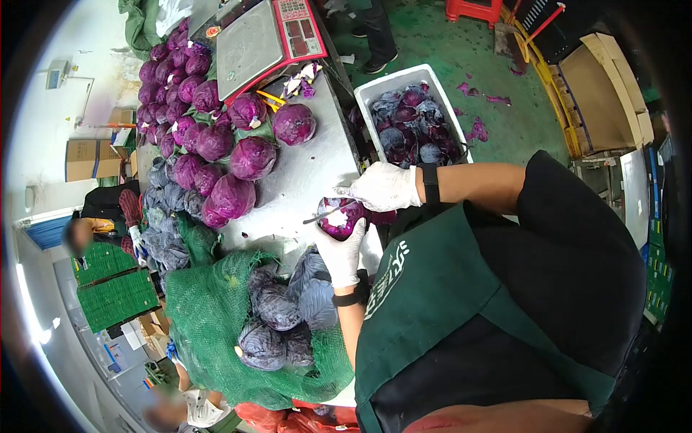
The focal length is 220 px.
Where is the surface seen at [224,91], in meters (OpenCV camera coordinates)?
(-0.323, -0.329, 0.476)

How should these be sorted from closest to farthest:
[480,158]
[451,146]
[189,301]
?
[189,301] < [451,146] < [480,158]

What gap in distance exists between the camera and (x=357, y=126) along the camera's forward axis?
1.053 metres

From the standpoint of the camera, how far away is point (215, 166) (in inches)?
23.41

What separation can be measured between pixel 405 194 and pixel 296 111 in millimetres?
299

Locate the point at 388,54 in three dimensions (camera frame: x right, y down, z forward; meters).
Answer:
(0.280, -0.958, 1.085)

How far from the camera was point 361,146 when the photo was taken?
1093 mm

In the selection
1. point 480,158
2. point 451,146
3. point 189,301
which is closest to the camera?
point 189,301

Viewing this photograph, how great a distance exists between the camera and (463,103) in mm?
1072

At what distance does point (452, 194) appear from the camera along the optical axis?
0.943 feet

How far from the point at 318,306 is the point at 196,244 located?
17.50 inches

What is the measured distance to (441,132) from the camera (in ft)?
3.109

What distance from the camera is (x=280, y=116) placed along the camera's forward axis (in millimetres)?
442

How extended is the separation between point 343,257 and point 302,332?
12.59 inches

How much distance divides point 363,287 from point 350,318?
6.4 centimetres

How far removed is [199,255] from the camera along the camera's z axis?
0.607m

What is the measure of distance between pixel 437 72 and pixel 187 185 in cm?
145.7

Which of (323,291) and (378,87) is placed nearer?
(323,291)

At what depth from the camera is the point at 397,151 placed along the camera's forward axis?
100.9 cm

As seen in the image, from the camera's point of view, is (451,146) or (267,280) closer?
(267,280)

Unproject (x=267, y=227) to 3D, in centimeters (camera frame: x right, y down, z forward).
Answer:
(-21.4, 4.5, 60.4)

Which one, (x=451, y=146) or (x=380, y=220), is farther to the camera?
(x=451, y=146)

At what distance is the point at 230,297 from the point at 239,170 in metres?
0.333
